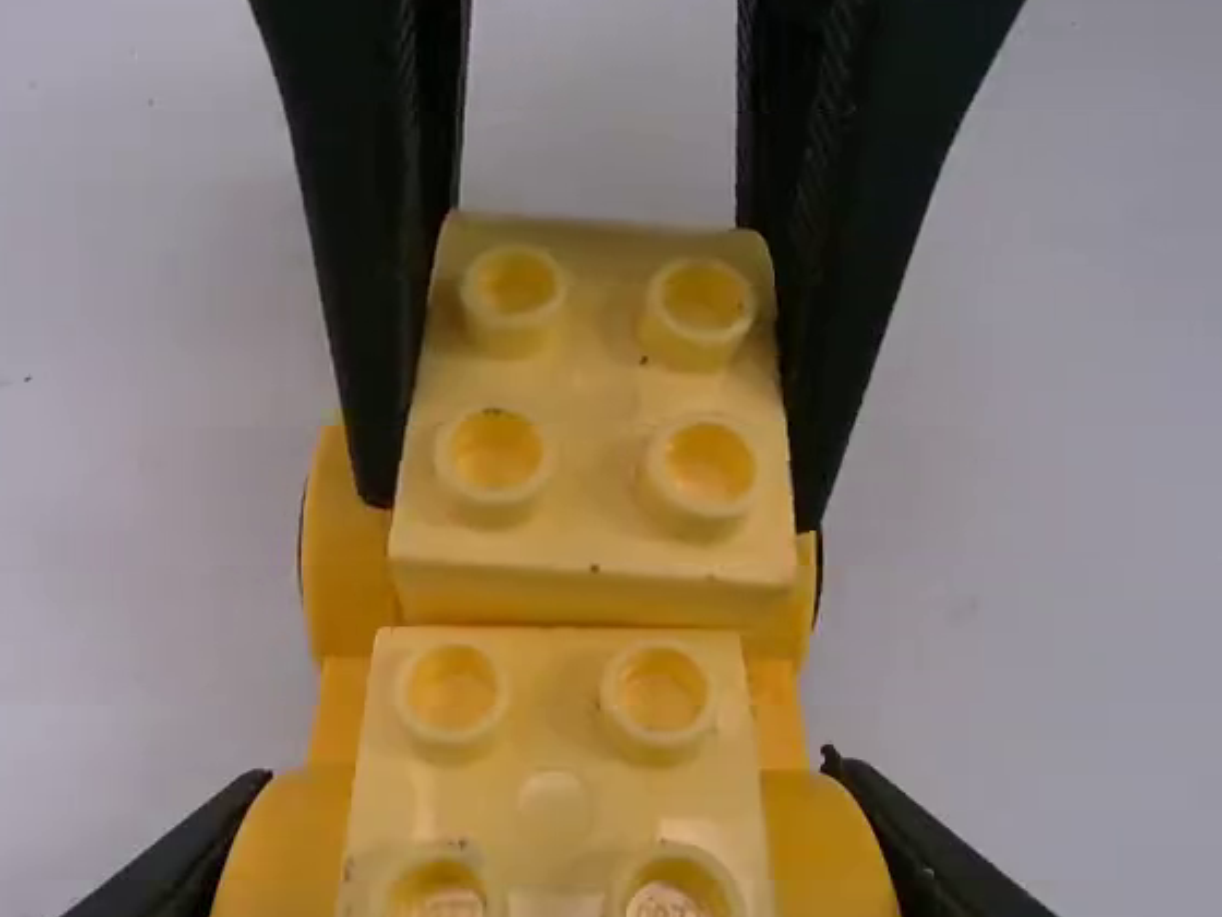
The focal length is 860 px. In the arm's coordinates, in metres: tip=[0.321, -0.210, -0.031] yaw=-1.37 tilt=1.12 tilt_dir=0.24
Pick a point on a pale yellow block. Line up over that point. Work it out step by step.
Pale yellow block: pixel (557, 793)
Spot straight below the gripper: (553, 813)
Offset right in the image ≈ 0.002 m
Offset up in the image ≈ -0.010 m (measured in the arm's xy plane; from this camera angle, the point appears above the landing spot)
Image right, in the arm's axes = (cos(yaw), sin(yaw)) = (cos(-1.37), sin(-1.37)) = (0.199, -0.980)
Image up, in the arm's axes = (-sin(yaw), cos(yaw)) = (0.980, 0.199)
Move = offset right * image right + offset up * image up = 0.002 * (0.199, -0.980) + (-0.010) * (0.980, 0.199) = (-0.009, -0.004) m
Target = tip + move = (0.321, -0.210) + (-0.009, -0.004) = (0.312, -0.214) m
Distance to move = sqrt((-0.009)^2 + (-0.004)^2) = 0.010 m
Lined up already (within 0.02 m)? 0.010 < 0.02, so yes
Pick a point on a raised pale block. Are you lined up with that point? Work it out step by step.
Raised pale block: pixel (592, 409)
Spot straight below the gripper: (553, 813)
Offset right in the image ≈ 0.006 m
Offset up in the image ≈ 0.019 m
Image right, in the arm's axes = (cos(yaw), sin(yaw)) = (cos(-1.37), sin(-1.37)) = (0.199, -0.980)
Image up, in the arm's axes = (-sin(yaw), cos(yaw)) = (0.980, 0.199)
Move = offset right * image right + offset up * image up = 0.006 * (0.199, -0.980) + 0.019 * (0.980, 0.199) = (0.020, -0.002) m
Target = tip + move = (0.321, -0.210) + (0.020, -0.002) = (0.341, -0.212) m
Distance to move = sqrt(0.020^2 + (-0.002)^2) = 0.02010 m
Lined up (within 0.02 m)? 0.02010 >= 0.02, so no
